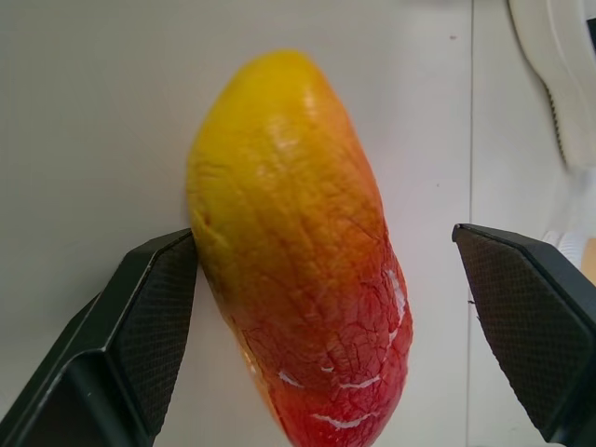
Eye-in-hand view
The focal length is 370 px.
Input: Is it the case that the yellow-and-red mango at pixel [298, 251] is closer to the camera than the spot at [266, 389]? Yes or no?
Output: Yes.
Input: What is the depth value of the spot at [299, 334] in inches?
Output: 3.0 inches.
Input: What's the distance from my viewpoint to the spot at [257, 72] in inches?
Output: 2.9 inches.
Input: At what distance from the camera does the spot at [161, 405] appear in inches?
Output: 2.8 inches.
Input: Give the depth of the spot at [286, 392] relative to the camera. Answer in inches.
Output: 3.4 inches.
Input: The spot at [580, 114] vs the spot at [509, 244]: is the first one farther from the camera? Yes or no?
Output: Yes.
